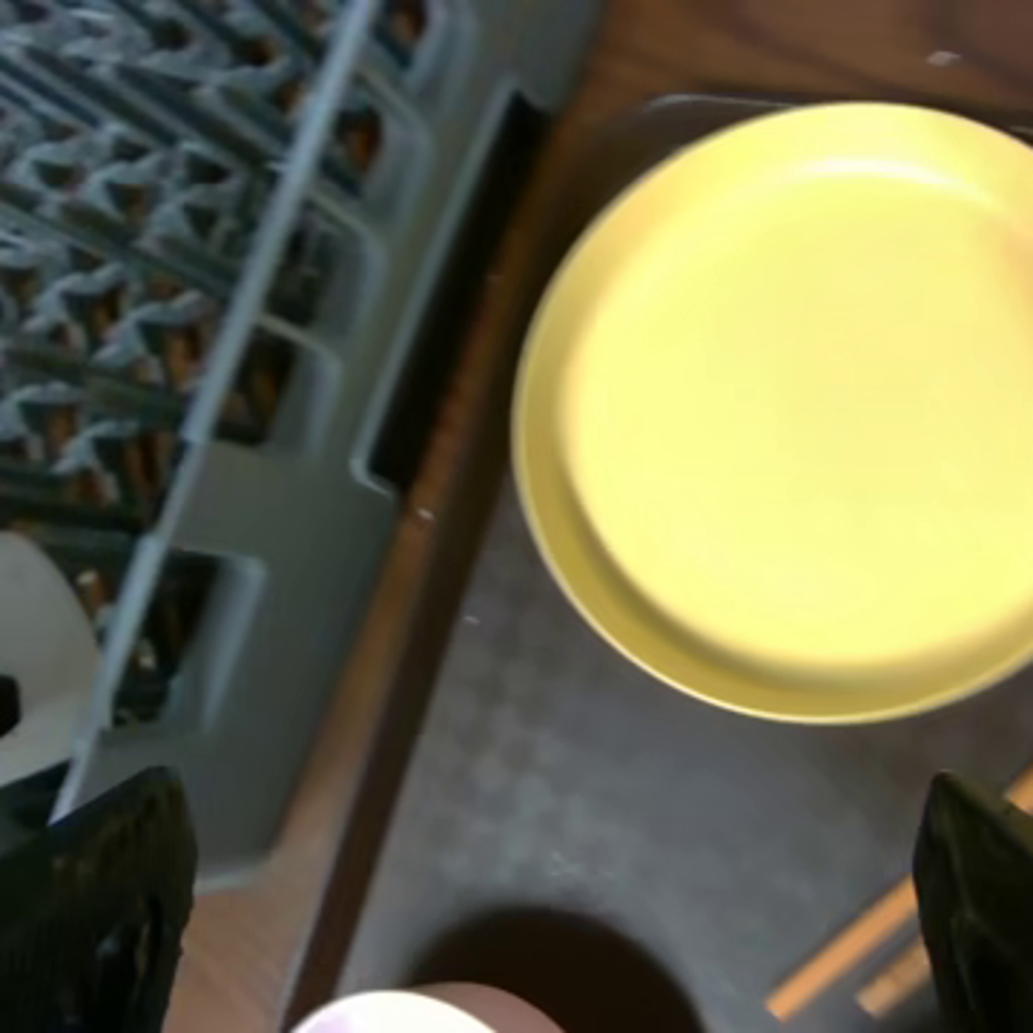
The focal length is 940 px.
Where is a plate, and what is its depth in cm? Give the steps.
Location: (847, 391)
Endpoints: (845, 104), (845, 721)
Apparent size = 721 − 104 = 617 px
Actual size ≈ 18.8 cm
Depth = focal length × actual size / apparent size = 940 × 18.8 / 617 = 28.6 cm
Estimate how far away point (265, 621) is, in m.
0.30
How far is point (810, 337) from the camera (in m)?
0.29
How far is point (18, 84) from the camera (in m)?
0.44
